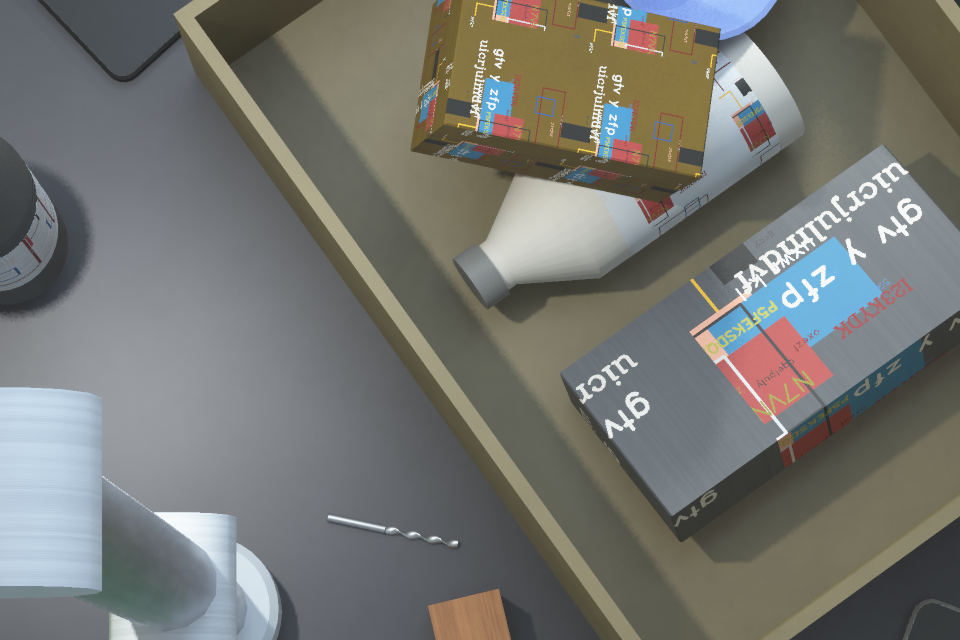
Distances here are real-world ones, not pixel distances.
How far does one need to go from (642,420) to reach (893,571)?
0.500 feet

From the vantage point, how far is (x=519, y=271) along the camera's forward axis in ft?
4.952

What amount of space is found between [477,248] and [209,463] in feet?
0.564

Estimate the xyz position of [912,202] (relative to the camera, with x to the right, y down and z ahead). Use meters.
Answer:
(0.210, -0.057, 1.514)

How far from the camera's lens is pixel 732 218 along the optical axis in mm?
1560

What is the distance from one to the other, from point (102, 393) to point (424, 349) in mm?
201

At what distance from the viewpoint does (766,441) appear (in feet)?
4.850

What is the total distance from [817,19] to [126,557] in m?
0.633

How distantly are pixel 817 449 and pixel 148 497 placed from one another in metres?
0.331

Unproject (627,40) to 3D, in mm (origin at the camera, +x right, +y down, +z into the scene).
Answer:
(68, -128, 1437)

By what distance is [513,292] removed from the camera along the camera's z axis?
5.097ft

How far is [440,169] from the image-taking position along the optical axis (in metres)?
1.563

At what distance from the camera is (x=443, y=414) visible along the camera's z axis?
4.997ft

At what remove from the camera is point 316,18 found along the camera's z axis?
157.5 centimetres

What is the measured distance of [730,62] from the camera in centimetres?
150.4

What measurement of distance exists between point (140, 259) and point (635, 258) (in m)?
0.247

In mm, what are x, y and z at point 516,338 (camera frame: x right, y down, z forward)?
(18, 9, 1550)

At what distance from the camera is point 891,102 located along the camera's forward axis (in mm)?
1569
